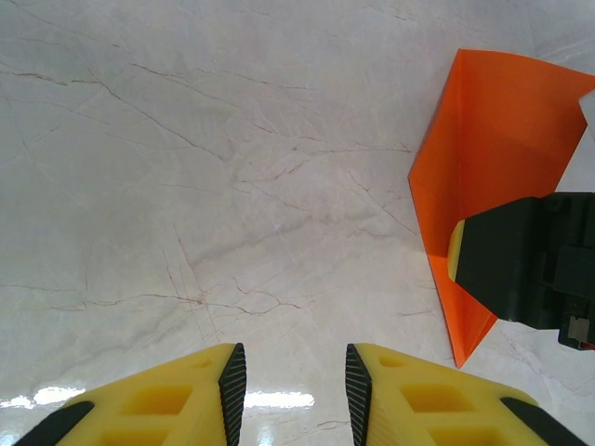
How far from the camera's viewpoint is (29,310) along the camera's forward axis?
14.0 cm

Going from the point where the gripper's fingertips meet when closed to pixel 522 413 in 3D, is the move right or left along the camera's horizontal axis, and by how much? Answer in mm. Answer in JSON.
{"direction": "right", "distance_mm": 36}

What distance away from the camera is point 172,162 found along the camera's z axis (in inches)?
6.41

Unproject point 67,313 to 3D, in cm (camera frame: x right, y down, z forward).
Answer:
(-9.0, 3.6, 14.5)

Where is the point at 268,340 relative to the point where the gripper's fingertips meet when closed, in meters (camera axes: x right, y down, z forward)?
(-0.013, 0.023, 0.090)

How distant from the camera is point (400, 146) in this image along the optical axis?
21.9cm

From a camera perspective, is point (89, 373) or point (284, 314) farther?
point (284, 314)

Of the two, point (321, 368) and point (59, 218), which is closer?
point (59, 218)

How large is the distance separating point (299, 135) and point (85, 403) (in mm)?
155

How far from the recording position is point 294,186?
18.9 centimetres

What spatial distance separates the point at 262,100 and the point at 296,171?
3.9cm

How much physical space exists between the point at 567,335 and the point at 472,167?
0.115m

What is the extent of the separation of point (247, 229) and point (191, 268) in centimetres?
3.2

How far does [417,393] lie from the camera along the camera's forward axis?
0.069 metres

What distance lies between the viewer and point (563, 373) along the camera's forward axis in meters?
0.294

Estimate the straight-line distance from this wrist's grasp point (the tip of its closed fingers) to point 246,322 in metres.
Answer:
0.089

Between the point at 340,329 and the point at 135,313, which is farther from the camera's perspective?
the point at 340,329

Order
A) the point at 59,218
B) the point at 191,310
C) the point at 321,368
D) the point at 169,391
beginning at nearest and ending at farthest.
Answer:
the point at 169,391, the point at 59,218, the point at 191,310, the point at 321,368

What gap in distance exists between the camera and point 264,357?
182 millimetres

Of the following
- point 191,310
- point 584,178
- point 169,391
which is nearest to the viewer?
point 169,391

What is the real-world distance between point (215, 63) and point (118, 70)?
0.043 m

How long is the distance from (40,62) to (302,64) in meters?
0.117

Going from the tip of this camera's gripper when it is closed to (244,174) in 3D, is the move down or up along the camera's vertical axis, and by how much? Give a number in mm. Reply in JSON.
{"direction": "up", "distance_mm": 59}

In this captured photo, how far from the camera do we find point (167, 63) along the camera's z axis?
162mm

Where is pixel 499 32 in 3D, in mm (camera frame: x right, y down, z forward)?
(148, -137, 258)

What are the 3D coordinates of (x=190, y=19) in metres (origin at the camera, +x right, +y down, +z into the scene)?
(-0.047, -0.094, 0.166)

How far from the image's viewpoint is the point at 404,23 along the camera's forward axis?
220mm
